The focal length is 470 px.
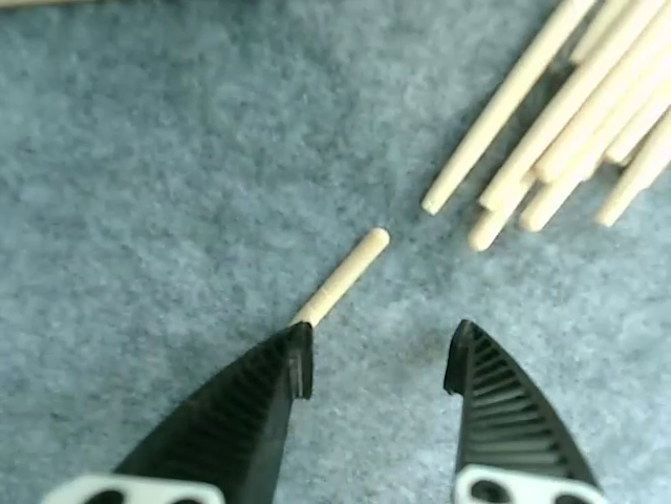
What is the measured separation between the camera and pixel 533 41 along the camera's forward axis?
0.112 meters

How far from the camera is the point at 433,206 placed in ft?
0.389

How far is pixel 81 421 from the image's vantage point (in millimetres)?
132

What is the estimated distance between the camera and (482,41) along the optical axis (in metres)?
0.112

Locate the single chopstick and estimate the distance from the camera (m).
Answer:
[347, 275], 0.123 m

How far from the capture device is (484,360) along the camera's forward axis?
0.106 meters

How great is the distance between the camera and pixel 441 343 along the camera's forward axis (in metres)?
0.132

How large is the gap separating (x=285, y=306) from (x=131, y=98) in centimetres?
6.3

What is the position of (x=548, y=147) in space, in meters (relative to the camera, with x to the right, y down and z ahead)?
(0.048, -0.025, 0.115)

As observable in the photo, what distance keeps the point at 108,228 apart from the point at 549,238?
4.47 inches

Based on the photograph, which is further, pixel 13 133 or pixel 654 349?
pixel 654 349

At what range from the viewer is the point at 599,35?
0.111 m

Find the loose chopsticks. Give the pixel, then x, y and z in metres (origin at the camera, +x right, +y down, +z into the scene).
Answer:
(556, 147), at (0.050, -0.025, 0.113)

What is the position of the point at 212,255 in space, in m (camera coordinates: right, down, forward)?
(-0.035, 0.001, 0.122)

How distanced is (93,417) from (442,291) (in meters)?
0.102

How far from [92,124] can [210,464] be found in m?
0.082

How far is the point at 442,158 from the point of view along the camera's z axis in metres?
0.119

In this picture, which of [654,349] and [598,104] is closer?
[598,104]
